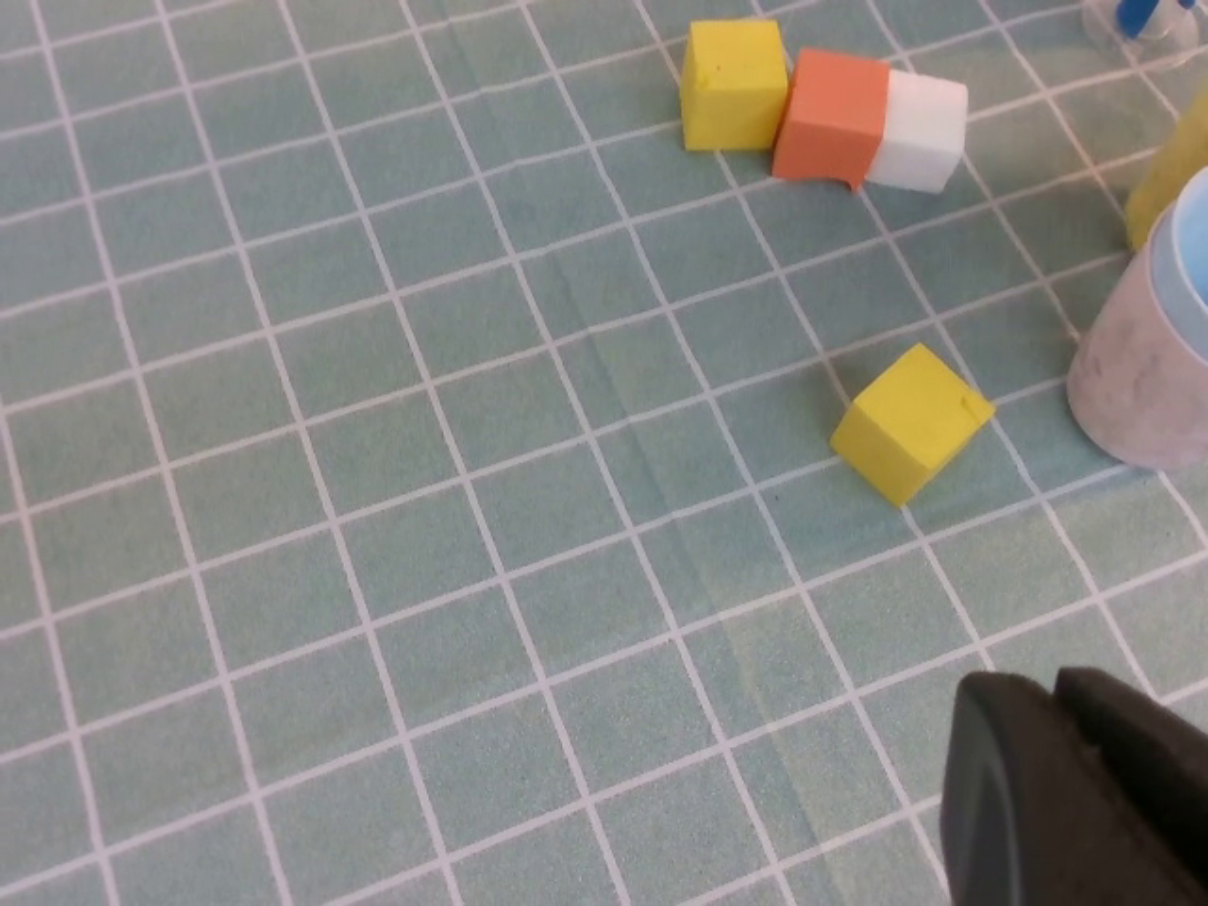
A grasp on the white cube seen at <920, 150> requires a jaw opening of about 3 cm.
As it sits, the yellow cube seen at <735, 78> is 4 cm tall.
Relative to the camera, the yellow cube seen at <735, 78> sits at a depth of 44 cm.
